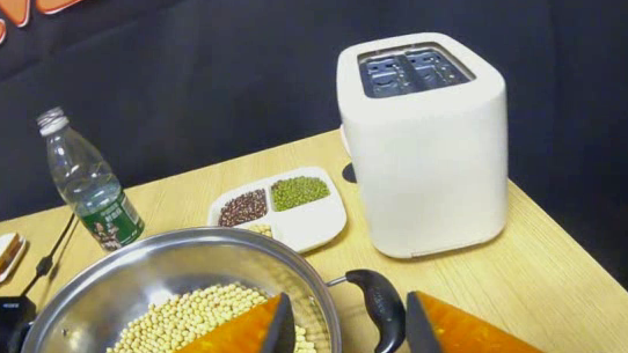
<question>Locate the light wood table with one point.</question>
<answer>(x=562, y=314)</answer>
<question>Find the white divided dish and give the pixel.</question>
<answer>(x=284, y=212)</answer>
<question>What's the range from the camera to the white toaster?</question>
<answer>~234 millimetres</answer>
<question>Pixel (x=576, y=178) and pixel (x=44, y=273): distance?</question>
<answer>~946 millimetres</answer>
